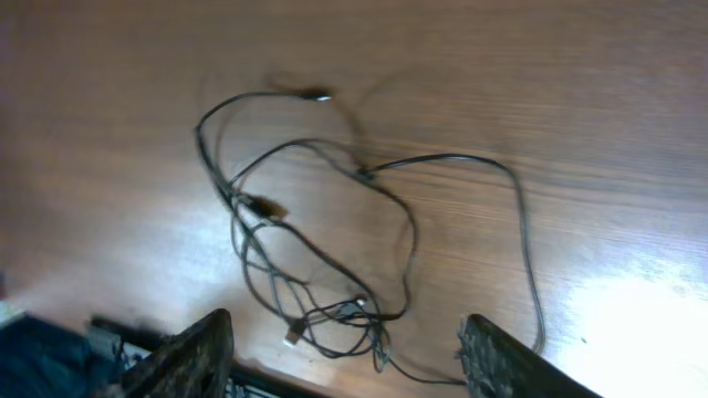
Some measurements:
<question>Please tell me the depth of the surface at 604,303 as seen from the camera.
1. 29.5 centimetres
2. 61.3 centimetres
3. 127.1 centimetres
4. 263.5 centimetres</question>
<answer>1. 29.5 centimetres</answer>
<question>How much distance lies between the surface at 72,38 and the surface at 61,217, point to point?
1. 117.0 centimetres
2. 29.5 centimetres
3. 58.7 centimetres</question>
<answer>2. 29.5 centimetres</answer>
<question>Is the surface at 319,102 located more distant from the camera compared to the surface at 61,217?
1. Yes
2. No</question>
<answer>2. No</answer>
